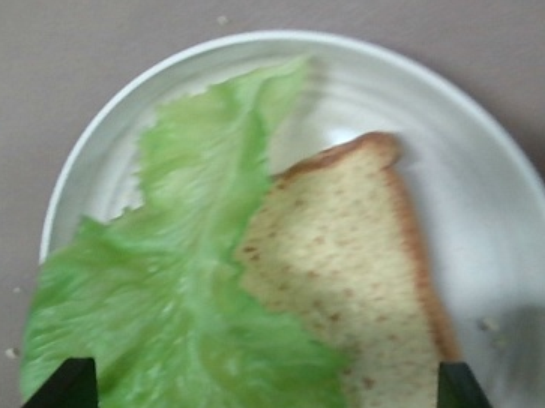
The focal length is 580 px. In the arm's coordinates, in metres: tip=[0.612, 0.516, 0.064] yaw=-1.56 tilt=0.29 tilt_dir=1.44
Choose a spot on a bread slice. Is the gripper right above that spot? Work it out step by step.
Bread slice: pixel (332, 252)
Going straight down, the gripper lands at: (293, 350)
Error right in the image ≈ 0.006 m
Error up in the image ≈ 0.026 m
Image right, in the arm's axes = (cos(yaw), sin(yaw)) = (cos(-1.56), sin(-1.56)) = (0.011, -1.000)
Image up, in the arm's axes = (-sin(yaw), cos(yaw)) = (1.000, 0.011)
Move = error right × image right + error up × image up = 0.006 × (0.011, -1.000) + 0.026 × (1.000, 0.011) = (0.026, -0.006) m
Goal = tip + move = (0.612, 0.516) + (0.026, -0.006) = (0.638, 0.510) m
Length of the move = √(0.026² + (-0.006)²) = 0.027 m
Lined up (within 0.02 m)? 0.027 ≥ 0.02, so no
